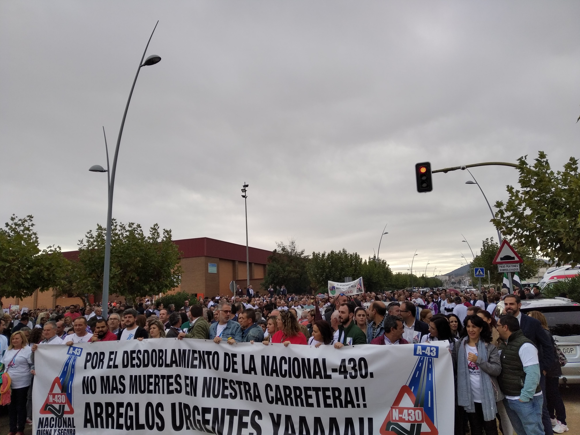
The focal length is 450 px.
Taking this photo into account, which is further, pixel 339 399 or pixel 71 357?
pixel 71 357

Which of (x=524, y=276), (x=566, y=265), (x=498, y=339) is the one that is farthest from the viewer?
(x=524, y=276)

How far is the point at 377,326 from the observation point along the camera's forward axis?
6.87 metres

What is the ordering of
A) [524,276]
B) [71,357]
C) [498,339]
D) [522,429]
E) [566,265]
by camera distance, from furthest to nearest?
[524,276]
[566,265]
[71,357]
[498,339]
[522,429]

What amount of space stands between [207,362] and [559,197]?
10.8 m

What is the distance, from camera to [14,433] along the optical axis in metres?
6.80

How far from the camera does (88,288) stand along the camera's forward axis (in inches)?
1009

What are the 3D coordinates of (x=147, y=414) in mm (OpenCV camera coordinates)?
(-1912, 2640, 6028)

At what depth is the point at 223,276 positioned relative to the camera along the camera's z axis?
55.5 m

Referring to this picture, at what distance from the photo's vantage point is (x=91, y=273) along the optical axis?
25942mm

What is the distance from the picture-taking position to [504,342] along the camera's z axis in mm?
5123

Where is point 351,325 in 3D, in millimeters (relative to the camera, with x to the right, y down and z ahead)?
(851, 1488, 6226)

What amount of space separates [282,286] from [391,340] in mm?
52297

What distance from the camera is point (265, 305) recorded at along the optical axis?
15.2 metres

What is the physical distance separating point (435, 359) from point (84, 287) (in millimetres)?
24856

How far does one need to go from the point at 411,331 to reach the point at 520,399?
7.13 ft

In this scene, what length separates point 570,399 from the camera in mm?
7637

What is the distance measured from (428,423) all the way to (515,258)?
700 centimetres

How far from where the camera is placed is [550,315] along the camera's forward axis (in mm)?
7701

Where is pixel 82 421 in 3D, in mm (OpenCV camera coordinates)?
(-2895, 2841, 6286)

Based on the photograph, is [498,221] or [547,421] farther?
[498,221]

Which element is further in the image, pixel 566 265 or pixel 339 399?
pixel 566 265

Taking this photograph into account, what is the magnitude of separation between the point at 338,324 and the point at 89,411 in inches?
152
